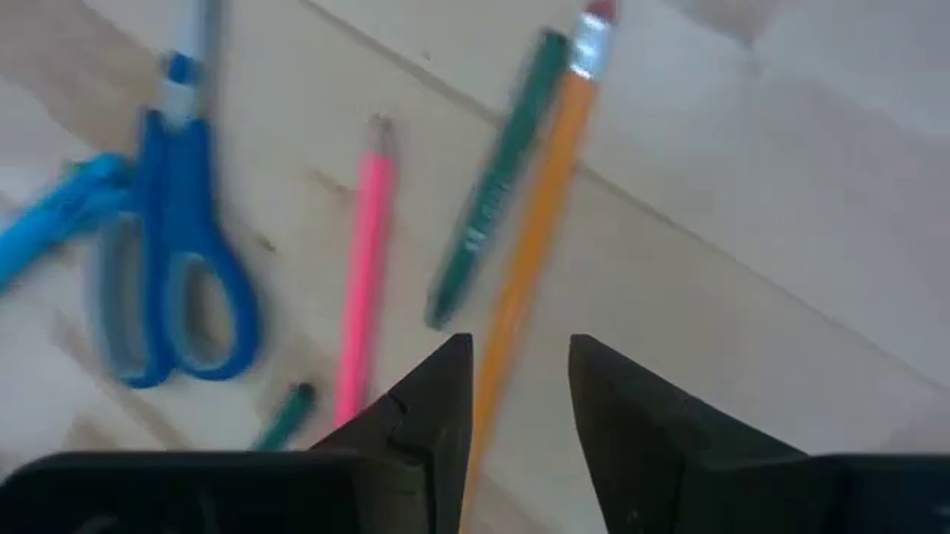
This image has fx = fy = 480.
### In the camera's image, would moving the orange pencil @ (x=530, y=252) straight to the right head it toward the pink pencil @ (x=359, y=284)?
no

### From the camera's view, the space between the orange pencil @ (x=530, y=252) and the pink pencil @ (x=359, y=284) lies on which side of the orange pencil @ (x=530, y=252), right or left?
left

